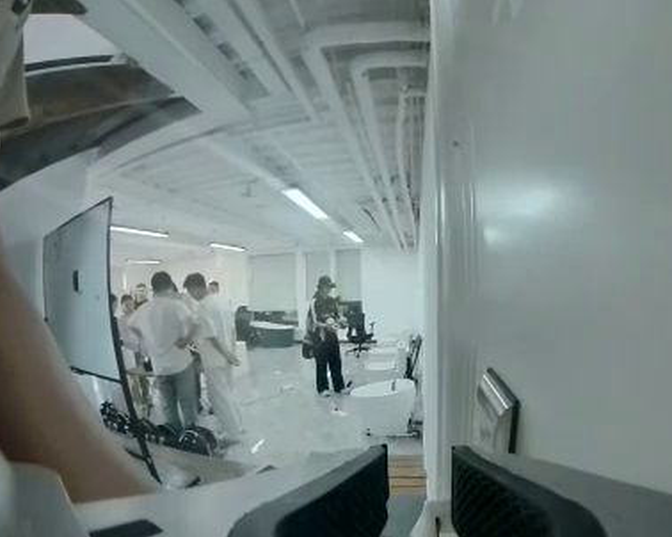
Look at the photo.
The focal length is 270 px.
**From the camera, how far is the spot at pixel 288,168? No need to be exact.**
roughly 3.1 meters

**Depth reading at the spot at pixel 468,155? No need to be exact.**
roughly 0.3 meters

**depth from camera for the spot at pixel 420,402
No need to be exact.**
roughly 2.5 meters

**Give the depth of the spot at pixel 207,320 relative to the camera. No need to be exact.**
roughly 2.5 meters

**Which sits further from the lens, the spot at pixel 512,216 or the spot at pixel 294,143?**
the spot at pixel 294,143

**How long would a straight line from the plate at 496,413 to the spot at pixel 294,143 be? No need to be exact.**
roughly 2.7 meters

